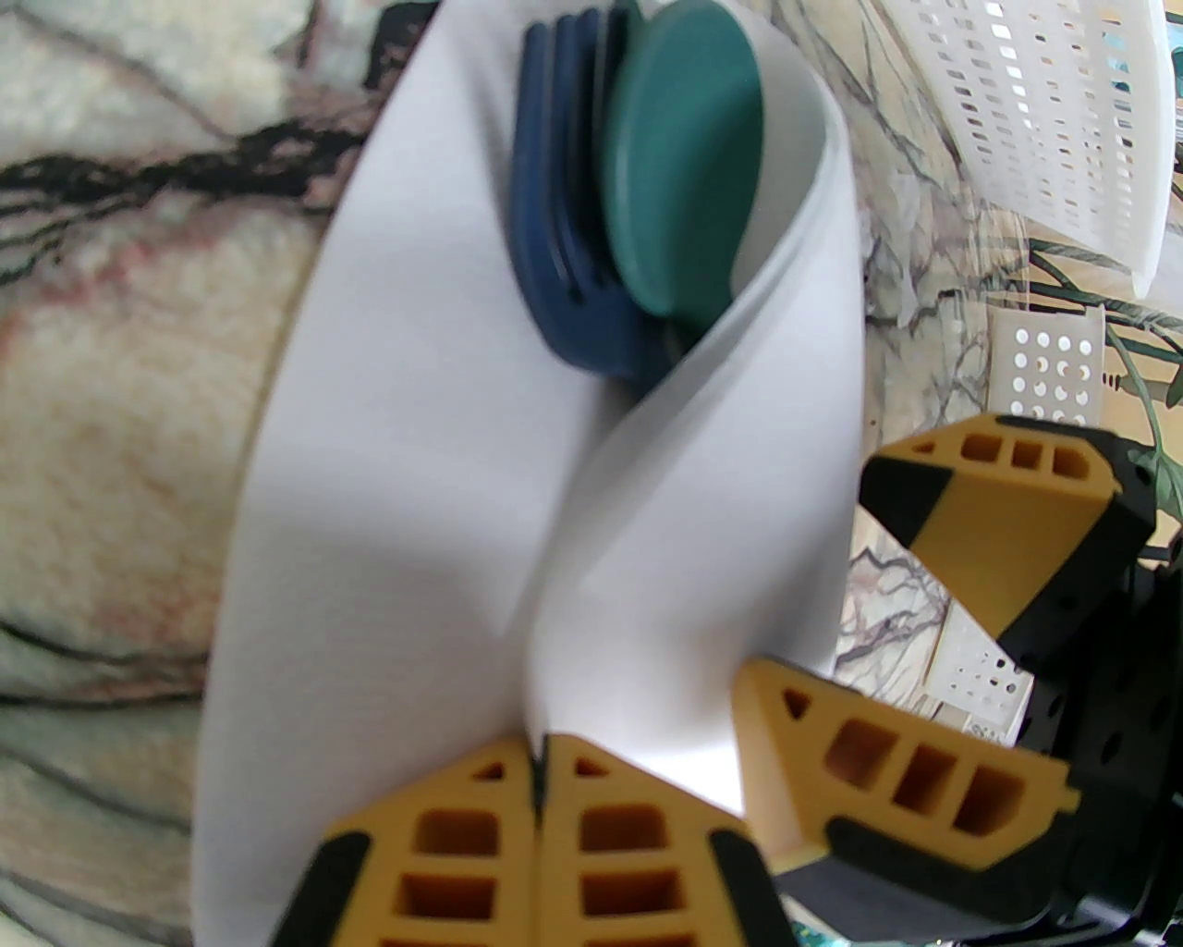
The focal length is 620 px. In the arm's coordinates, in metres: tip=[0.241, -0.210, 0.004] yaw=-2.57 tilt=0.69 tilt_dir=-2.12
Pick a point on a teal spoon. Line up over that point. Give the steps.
Teal spoon: pixel (684, 136)
Where the gripper would land: (504, 739)
Offset right in the picture ~ 0.017 m
Offset up in the picture ~ 0.090 m
Picture right, in the arm's axes = (cos(yaw), sin(yaw)) = (cos(-2.57), sin(-2.57)) = (-0.841, -0.541)
Picture up, in the arm's axes = (-sin(yaw), cos(yaw)) = (0.541, -0.841)
Move = offset right * picture right + offset up * picture up = 0.017 * (-0.841, -0.541) + 0.090 * (0.541, -0.841) = (0.034, -0.085) m
Target = tip + move = (0.241, -0.210) + (0.034, -0.085) = (0.275, -0.295) m
Length of the move = sqrt(0.034**2 + (-0.085)**2) = 0.092 m
Lined up before the move (within 0.02 m)? 0.092 >= 0.02, so no
